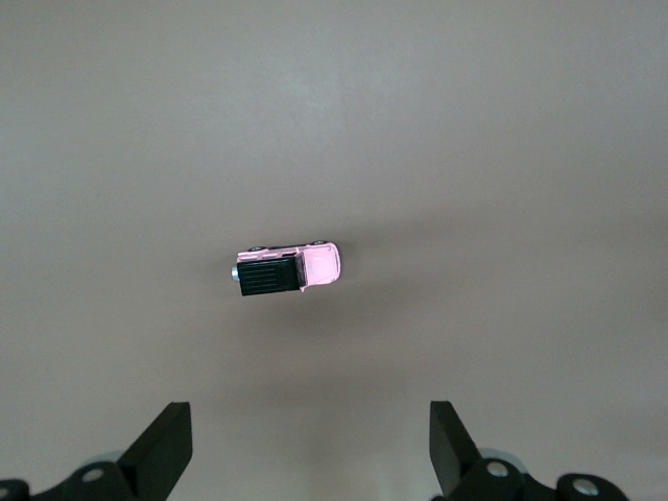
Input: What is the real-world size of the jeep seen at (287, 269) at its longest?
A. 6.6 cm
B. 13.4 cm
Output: B.
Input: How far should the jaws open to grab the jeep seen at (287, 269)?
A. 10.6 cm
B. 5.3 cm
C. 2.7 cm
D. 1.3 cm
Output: B.
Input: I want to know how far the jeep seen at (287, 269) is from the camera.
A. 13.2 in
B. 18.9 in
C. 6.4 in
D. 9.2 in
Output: B.
